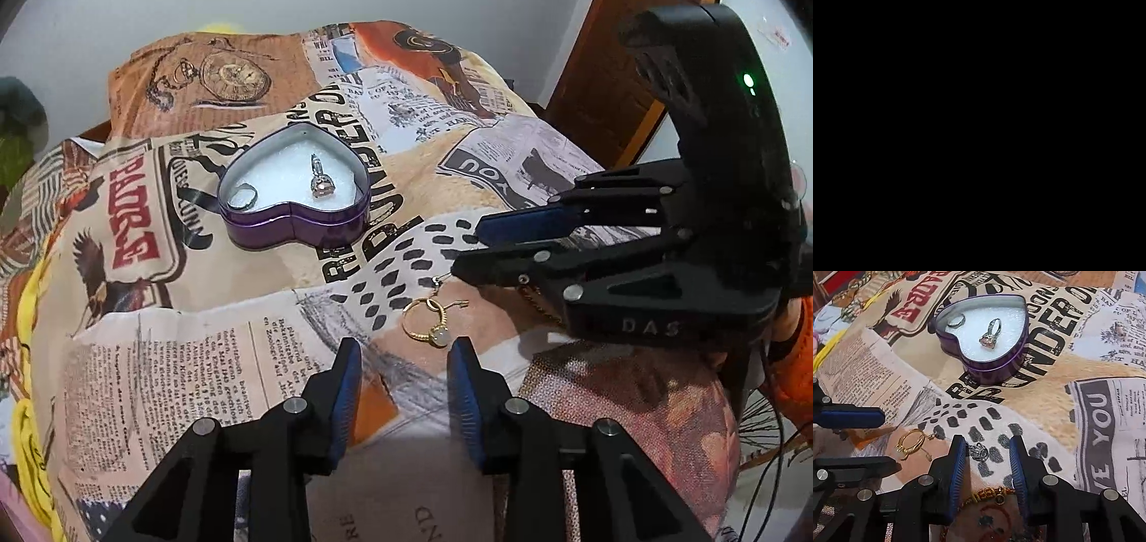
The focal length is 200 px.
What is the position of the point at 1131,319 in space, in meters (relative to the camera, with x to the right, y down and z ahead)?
(0.217, -0.120, 0.207)

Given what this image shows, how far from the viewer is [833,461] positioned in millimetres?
92

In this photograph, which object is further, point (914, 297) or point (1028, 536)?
point (914, 297)

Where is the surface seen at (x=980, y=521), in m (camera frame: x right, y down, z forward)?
(0.000, 0.065, 0.101)

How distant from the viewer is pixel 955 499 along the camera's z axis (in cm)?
7.9

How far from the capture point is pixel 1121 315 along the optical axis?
0.707 feet

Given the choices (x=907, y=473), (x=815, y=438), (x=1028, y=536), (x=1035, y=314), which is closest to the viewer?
(x=1028, y=536)

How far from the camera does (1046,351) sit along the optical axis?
0.199m

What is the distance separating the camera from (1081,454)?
0.121m

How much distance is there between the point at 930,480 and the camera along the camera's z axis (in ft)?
0.262

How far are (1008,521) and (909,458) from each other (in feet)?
0.239

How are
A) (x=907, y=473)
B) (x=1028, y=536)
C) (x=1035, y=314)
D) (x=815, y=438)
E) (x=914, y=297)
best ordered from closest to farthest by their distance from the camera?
(x=1028, y=536) < (x=907, y=473) < (x=815, y=438) < (x=1035, y=314) < (x=914, y=297)

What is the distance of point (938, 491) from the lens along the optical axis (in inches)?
3.05

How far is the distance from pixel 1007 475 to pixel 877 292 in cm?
80.1

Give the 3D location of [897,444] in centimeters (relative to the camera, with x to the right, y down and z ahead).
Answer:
(-5.8, 2.7, 13.3)

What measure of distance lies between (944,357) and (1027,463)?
6.28 inches

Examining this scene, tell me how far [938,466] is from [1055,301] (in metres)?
0.238

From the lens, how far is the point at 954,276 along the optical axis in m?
0.264

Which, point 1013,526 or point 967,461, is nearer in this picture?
point 1013,526

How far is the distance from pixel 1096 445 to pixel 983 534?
0.093m

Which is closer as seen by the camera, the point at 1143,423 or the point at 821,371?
the point at 1143,423

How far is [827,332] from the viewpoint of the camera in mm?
540

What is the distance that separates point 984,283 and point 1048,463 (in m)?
0.276
